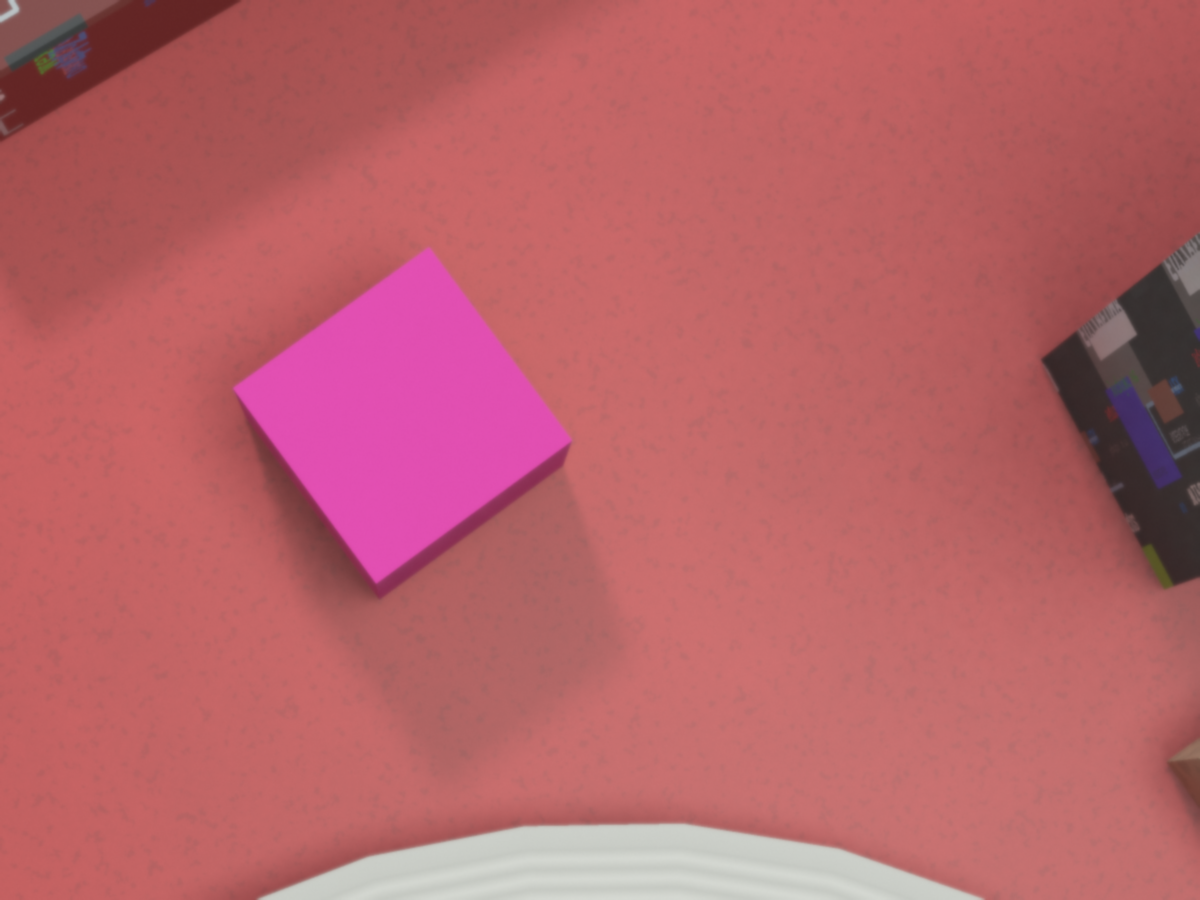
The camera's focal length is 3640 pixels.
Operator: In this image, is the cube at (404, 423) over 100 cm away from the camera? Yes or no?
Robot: no
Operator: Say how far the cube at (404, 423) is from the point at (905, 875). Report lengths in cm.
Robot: approximately 9.5 cm
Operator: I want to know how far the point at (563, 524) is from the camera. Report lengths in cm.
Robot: approximately 53.3 cm
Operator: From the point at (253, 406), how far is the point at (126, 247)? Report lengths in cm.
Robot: approximately 4.8 cm
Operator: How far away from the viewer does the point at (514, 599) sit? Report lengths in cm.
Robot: approximately 53.2 cm
